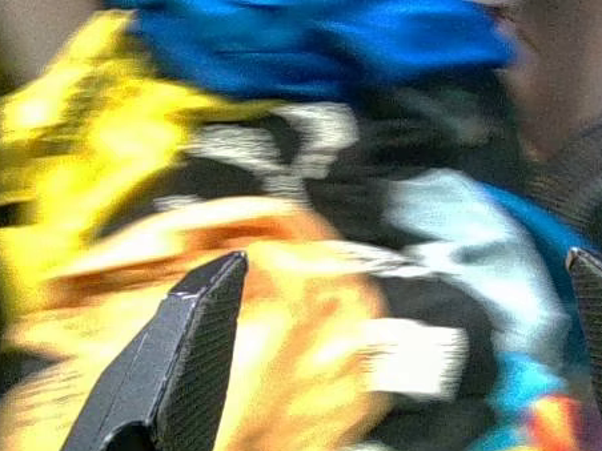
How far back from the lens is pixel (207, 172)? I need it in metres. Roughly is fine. Its depth is about 0.35 metres.
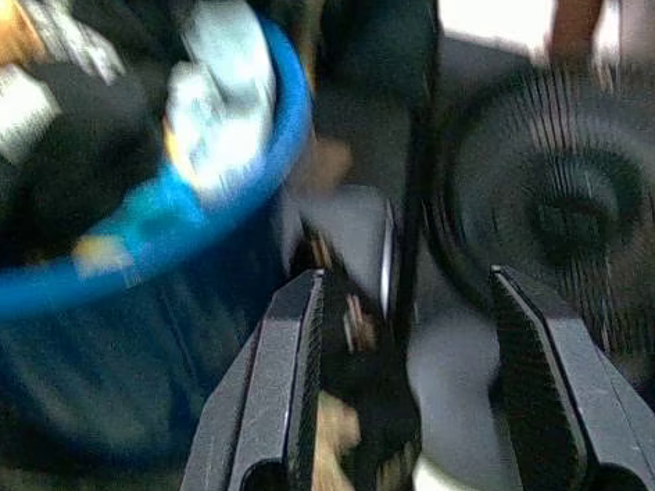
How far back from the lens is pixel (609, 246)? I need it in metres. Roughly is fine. Its depth is about 0.56 metres.
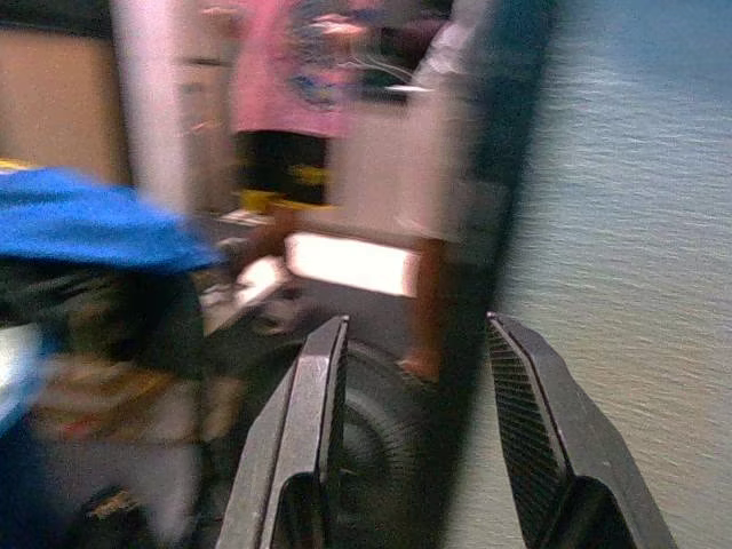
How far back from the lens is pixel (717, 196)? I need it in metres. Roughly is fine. Its depth is about 0.17 metres.
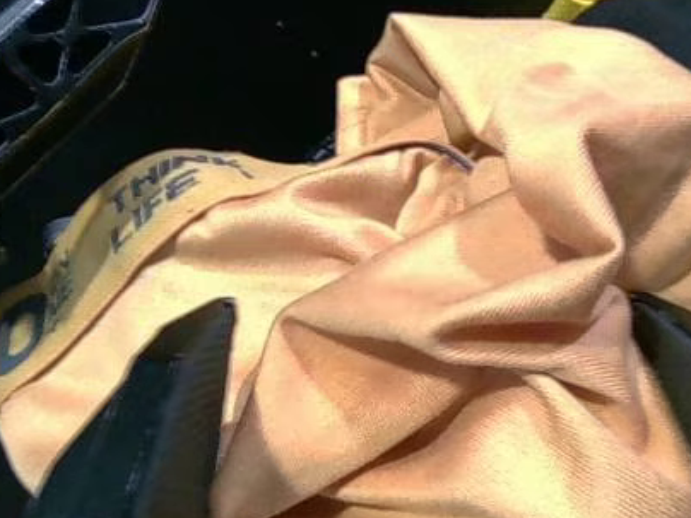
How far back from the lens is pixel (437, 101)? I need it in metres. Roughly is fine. Its depth is about 0.14 metres.
